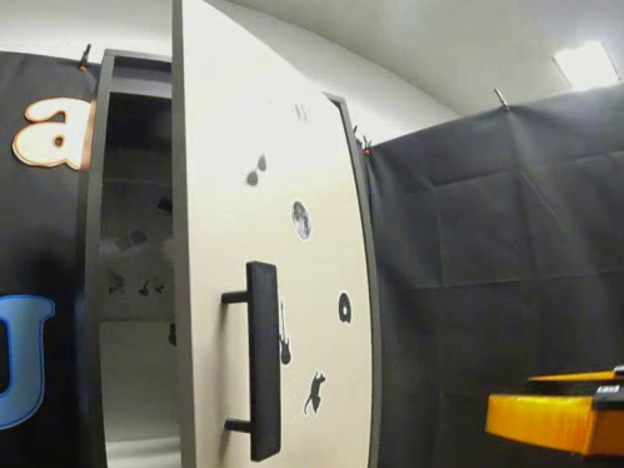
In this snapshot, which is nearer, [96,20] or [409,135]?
[96,20]

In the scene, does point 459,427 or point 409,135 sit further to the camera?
point 409,135

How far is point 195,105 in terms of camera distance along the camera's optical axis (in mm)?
269

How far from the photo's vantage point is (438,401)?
47.92 inches

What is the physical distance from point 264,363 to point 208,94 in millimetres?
227

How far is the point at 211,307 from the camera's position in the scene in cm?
23.7

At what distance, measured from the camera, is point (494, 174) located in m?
1.34

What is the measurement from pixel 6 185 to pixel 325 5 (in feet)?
7.56

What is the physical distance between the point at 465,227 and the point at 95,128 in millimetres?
1243

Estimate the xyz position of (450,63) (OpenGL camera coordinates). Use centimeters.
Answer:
(115.4, 149.1, -272.6)

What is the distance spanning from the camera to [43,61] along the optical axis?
0.82 m

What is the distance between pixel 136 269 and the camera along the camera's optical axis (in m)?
0.66

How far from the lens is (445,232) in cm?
140.5

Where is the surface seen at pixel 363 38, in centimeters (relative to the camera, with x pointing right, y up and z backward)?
(46.3, 155.8, -253.0)

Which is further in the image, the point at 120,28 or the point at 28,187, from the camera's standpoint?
the point at 120,28

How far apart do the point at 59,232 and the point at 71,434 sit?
49.8cm

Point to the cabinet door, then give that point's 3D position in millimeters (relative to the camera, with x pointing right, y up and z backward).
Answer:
(260,344), at (-29, -75, -230)

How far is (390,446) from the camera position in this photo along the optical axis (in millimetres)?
1238
